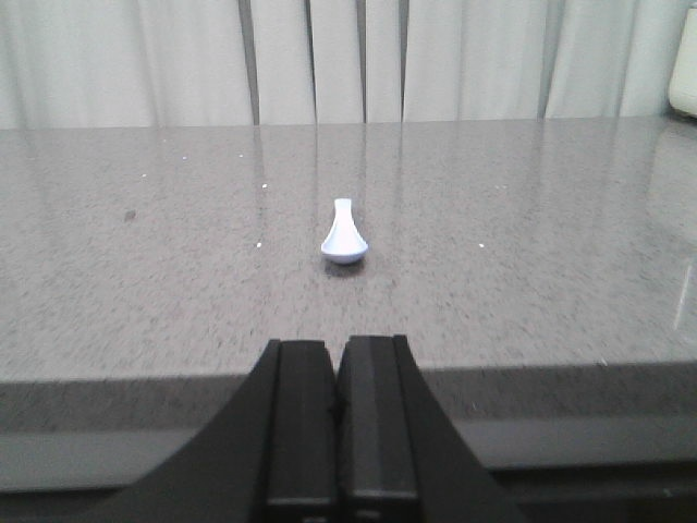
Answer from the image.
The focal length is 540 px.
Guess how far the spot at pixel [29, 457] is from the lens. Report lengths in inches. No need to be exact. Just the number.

13

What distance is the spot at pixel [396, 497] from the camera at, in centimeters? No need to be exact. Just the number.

7

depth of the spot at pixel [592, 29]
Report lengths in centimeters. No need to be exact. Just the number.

84

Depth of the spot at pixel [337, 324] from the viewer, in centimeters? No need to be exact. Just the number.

34

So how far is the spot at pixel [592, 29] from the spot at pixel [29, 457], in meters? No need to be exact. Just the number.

0.89

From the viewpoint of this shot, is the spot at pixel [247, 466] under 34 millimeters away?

No.

